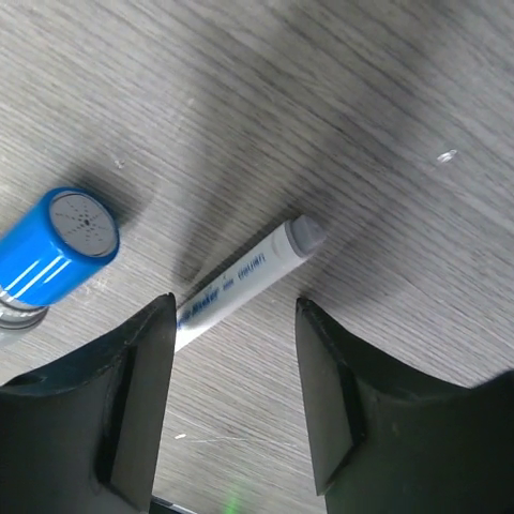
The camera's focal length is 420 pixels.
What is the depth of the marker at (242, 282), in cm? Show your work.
Actual size ≈ 1.2 cm
Opposite edges: (230, 267), (254, 296)
Size in the image = √((254 − 230)² + (296 − 267)²) = 38 px
Depth = focal length × actual size ÷ size in the image = 420 × 1.2 ÷ 38 = 13.3 cm
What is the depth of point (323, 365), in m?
0.10
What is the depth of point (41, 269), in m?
0.12
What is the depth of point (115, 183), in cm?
13.0
